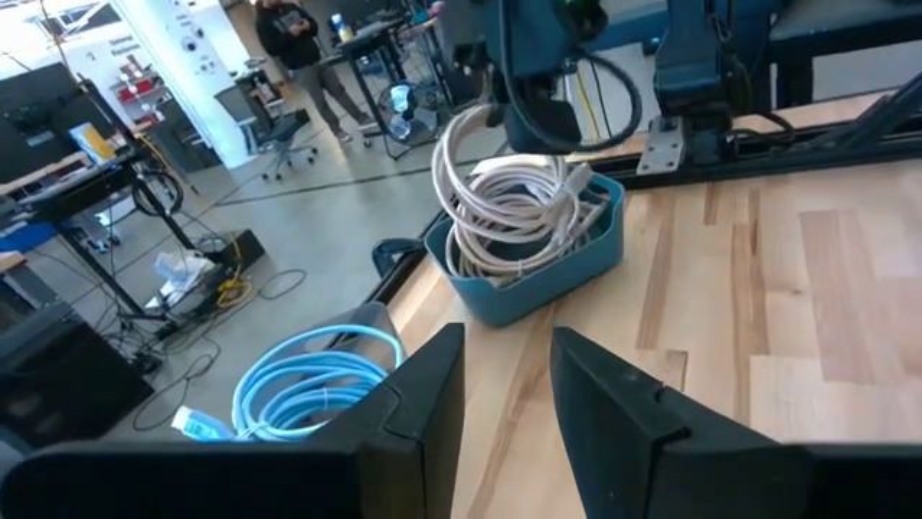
(1) Estimate how much forward motion is left before the fingertips draw even with the teal bin at 500,304. Report lengths in meters. Round it. Answer in a sentence.
Solution: Moving straight along its axis, the tool tip reaches the level of the teal bin at 500,304 after 0.33 meters.
